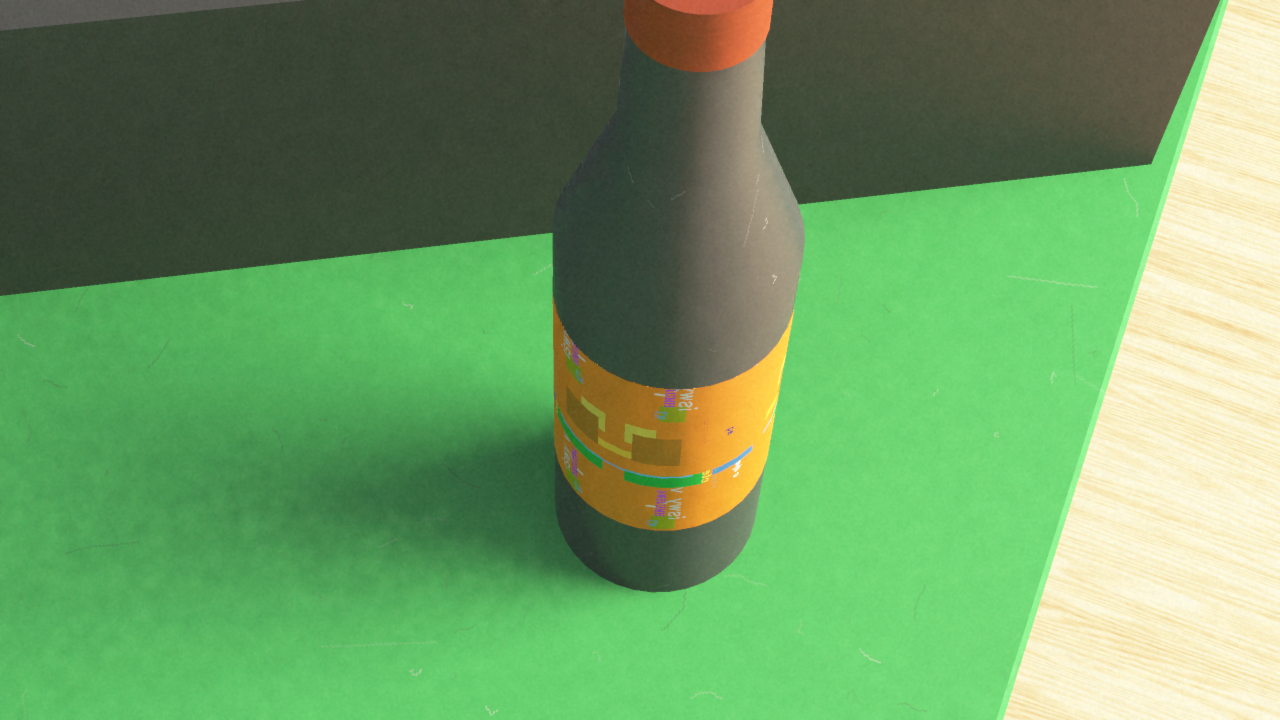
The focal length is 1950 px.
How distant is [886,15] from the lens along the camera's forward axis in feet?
1.85

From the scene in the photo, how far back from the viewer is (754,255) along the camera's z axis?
43.9cm

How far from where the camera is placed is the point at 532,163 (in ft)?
1.95

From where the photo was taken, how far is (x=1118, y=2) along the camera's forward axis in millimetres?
575

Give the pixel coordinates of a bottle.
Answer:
[673, 302]

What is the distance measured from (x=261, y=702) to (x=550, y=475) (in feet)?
0.35

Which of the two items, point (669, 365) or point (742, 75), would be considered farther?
point (669, 365)

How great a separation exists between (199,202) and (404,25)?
9.6cm

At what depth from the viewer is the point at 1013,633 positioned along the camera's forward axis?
56.0 centimetres

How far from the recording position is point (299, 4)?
52.0 centimetres

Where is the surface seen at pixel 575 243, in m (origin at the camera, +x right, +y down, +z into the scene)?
(-0.015, -0.027, 0.447)

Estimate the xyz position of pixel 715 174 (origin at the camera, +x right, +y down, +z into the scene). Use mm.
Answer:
(16, -40, 418)

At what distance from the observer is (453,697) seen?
21.44 inches

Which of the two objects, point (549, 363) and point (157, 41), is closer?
point (157, 41)

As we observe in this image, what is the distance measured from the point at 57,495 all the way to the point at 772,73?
0.24m

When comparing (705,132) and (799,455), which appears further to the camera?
(799,455)

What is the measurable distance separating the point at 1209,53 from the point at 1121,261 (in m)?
0.10

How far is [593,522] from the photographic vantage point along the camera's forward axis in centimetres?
54.0
